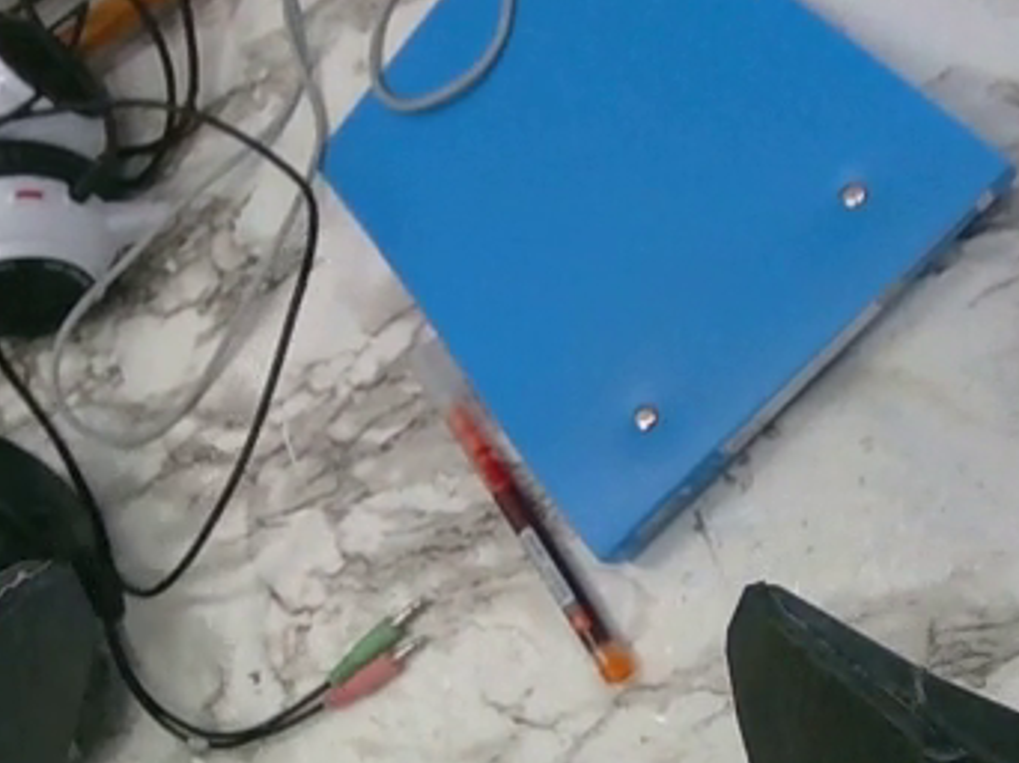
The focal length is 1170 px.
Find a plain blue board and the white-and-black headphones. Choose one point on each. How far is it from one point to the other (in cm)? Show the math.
Plain blue board: at (621, 233), depth ≈ 38.1 cm
White-and-black headphones: at (4, 213), depth ≈ 48.1 cm
Difference across the image ≈ 24.0 cm
Depth difference = 48.1 - 38.1 = 10.0 cm
Straight-line distance = √(difference across the image² + depth difference²) = √(24.0² + 10.0²) = 26.0 cm
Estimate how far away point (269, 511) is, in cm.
47.5
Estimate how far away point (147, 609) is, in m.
0.51
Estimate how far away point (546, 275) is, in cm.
39.7
